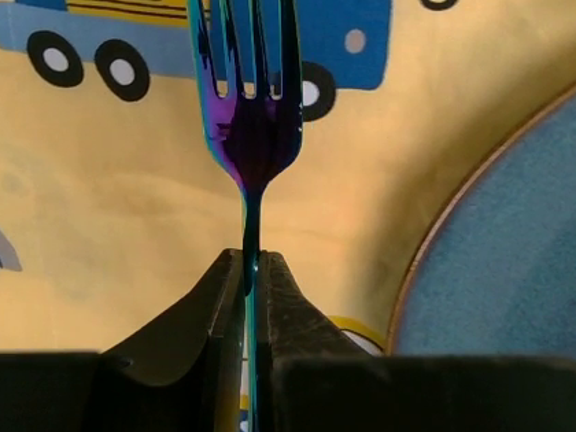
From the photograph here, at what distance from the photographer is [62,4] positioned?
0.153 m

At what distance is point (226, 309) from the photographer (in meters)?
0.100

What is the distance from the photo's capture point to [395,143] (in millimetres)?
159

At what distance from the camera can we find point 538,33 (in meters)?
0.143

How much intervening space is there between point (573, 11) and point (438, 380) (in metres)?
0.140

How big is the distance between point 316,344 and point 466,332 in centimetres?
10.2

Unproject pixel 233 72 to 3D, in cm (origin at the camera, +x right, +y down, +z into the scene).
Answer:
(-1.3, -3.3, 12.3)

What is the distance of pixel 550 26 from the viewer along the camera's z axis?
5.59 inches

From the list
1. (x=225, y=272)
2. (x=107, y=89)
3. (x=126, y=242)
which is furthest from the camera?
(x=126, y=242)

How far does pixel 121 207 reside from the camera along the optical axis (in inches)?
7.09

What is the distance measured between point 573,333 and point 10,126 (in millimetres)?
196

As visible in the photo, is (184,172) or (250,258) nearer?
(250,258)

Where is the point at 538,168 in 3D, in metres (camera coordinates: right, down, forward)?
(0.065, -0.013, 0.141)

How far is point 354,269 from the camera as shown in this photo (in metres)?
0.179

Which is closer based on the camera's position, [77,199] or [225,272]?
[225,272]

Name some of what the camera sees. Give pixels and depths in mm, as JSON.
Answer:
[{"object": "iridescent fork", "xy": [251, 113], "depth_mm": 126}, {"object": "plate", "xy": [569, 251], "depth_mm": 161}]

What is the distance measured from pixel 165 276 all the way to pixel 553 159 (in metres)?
0.128

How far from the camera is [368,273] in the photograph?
17.9 cm
